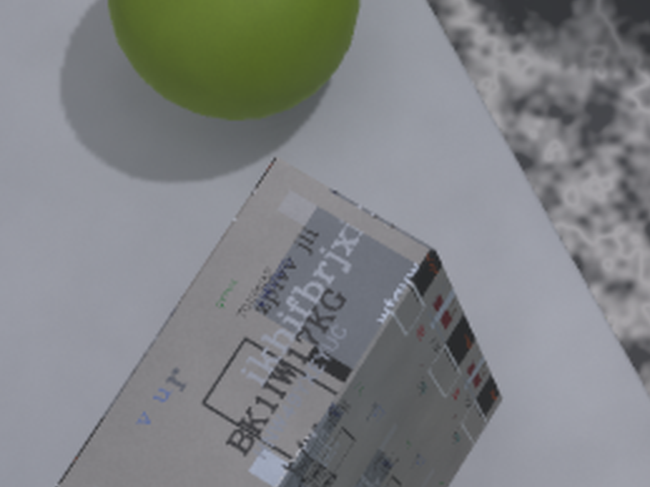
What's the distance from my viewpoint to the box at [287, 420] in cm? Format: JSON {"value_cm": 36}
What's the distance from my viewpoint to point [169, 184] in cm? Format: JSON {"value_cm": 56}
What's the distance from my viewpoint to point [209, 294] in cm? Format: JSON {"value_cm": 37}
